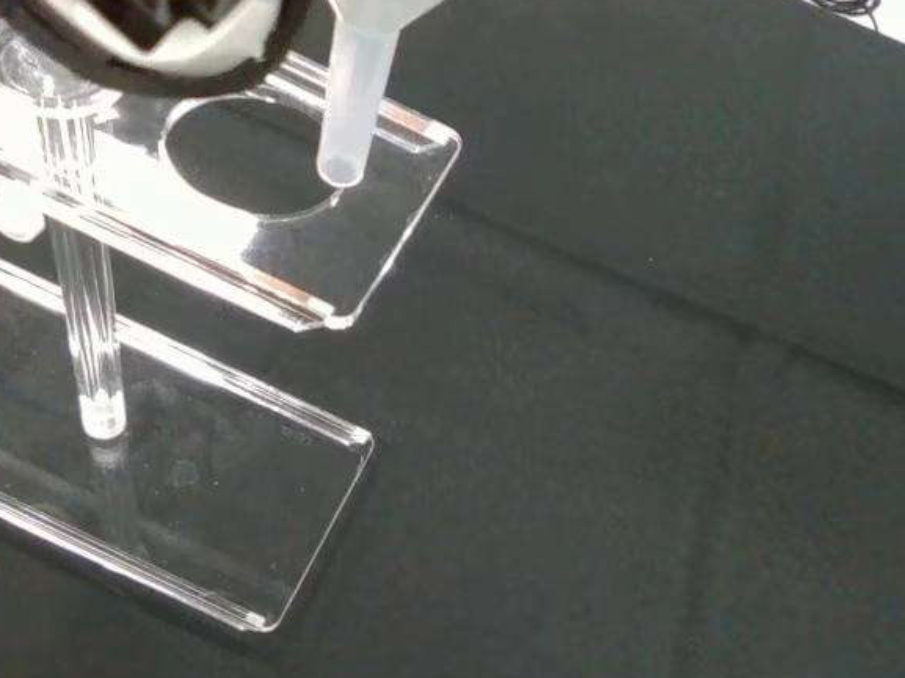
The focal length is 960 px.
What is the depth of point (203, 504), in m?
0.39
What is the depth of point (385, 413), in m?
0.43
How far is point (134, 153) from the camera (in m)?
0.23
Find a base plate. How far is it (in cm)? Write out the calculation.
Position in the image: (214, 504)
Edge pixels: (67, 550), (166, 339)
Span in pixels = √((166 - 67)² + (550 - 339)²) = 233 px
Actual span ≈ 10.1 cm
Distance = focal length · actual span / span in pixels = 960 · 10.1 / 233 = 41.6 cm
